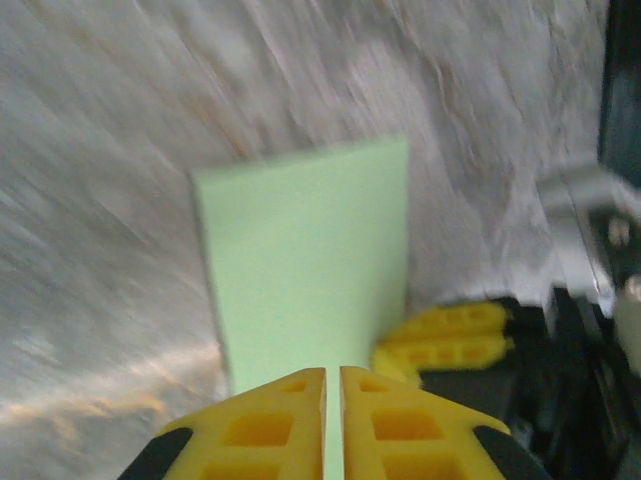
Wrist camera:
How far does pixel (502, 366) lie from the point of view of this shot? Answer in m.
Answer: 0.146
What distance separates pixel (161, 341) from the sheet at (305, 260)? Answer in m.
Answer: 0.057
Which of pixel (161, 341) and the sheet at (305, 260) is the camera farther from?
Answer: sheet at (305, 260)
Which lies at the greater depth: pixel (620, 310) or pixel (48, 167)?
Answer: pixel (620, 310)
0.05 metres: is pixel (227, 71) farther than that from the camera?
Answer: Yes
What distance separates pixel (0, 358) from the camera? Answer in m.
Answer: 0.090
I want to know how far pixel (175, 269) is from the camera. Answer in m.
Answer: 0.113
